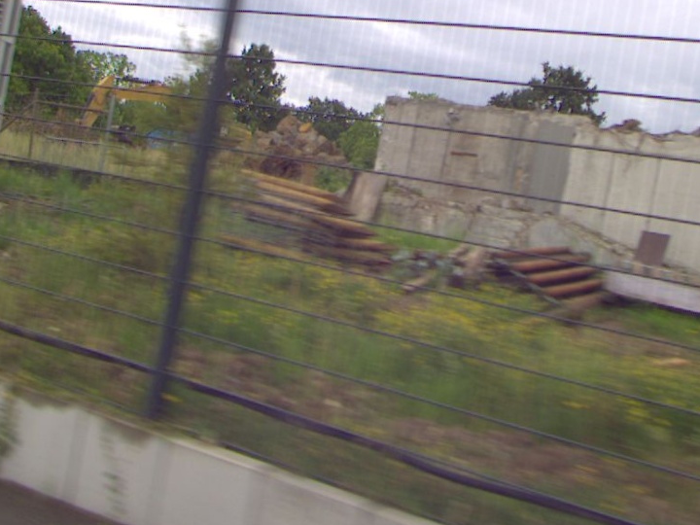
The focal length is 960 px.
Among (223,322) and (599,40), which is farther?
(223,322)

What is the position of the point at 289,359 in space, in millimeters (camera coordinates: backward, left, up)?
(-5566, 348, -532)

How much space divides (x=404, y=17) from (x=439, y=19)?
0.53 feet

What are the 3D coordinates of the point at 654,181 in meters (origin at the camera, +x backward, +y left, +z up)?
(-18.01, -5.77, 1.48)

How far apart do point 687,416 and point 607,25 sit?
231cm

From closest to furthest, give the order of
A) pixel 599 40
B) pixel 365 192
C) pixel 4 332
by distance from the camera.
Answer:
pixel 599 40, pixel 4 332, pixel 365 192

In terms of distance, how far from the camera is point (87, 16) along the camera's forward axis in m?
4.66

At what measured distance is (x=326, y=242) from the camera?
917 centimetres

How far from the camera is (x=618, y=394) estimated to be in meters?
5.06

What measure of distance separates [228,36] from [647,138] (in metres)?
15.3

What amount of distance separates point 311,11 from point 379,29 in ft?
1.29

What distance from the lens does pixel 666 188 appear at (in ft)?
58.7

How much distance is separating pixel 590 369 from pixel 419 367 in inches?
37.6

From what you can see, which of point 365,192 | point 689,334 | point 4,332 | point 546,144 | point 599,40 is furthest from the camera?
point 546,144

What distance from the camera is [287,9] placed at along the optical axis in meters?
4.12

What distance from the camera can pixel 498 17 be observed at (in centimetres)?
359

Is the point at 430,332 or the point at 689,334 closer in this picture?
the point at 430,332

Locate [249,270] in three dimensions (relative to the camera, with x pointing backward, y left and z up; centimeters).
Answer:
(-751, 78, -6)

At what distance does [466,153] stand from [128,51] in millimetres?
17561

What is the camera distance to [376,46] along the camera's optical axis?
3906 mm

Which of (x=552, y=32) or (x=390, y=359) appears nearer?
(x=552, y=32)

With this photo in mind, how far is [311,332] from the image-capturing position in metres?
6.20

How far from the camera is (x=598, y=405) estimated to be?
4.94 metres
